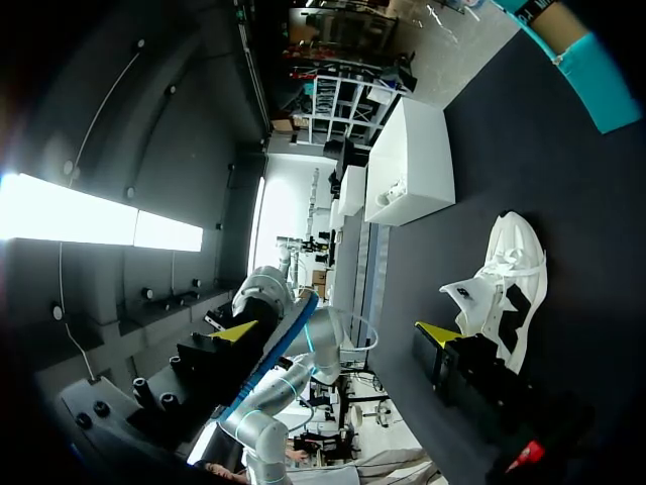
Tell me how far into the scene pixel (200, 257) sits, measured from the camera. -> 11.7 ft.
How much depth separates pixel (468, 186) from pixel (164, 186)? -> 5.9 ft.
need distance pixel (200, 257) to pixel (164, 186) -> 5.7 ft.
